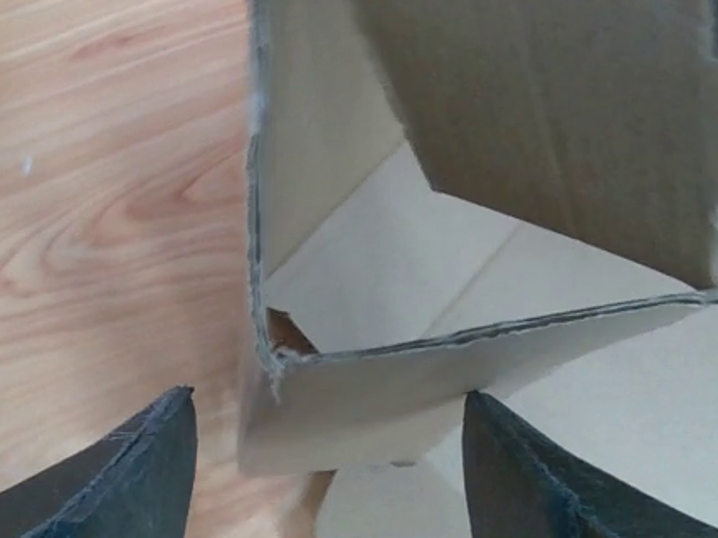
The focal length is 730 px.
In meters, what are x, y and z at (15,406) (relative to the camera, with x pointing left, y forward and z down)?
(0.119, 0.244, 0.047)

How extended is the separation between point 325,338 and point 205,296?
4.8 cm

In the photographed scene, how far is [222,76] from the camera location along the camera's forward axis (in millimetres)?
295

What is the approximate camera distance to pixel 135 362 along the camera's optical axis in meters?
0.258

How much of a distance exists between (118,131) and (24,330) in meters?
0.083

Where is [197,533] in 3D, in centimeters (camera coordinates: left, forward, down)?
(5.7, 24.8, 9.3)

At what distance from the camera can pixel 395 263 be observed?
0.292 metres

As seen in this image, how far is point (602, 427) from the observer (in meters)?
0.296

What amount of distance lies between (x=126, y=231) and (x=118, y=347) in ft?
0.143

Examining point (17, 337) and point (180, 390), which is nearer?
point (180, 390)

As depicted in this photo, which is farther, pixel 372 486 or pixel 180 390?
pixel 372 486

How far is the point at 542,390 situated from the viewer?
292 millimetres

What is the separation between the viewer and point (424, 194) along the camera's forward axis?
30.3cm

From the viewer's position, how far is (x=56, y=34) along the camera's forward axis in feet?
0.926

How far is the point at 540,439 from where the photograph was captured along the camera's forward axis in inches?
4.56

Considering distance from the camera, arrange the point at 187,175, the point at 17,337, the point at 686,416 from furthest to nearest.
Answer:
the point at 686,416, the point at 187,175, the point at 17,337

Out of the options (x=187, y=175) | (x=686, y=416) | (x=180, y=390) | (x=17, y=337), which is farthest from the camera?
(x=686, y=416)

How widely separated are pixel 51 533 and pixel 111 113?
0.232 m

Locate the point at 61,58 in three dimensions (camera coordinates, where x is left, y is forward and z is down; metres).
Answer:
(0.115, 0.280, -0.081)

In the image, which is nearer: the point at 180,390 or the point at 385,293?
the point at 180,390

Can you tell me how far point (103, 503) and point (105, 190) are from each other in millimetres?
205

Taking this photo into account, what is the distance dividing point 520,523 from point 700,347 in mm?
250

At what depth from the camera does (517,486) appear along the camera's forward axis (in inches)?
4.10
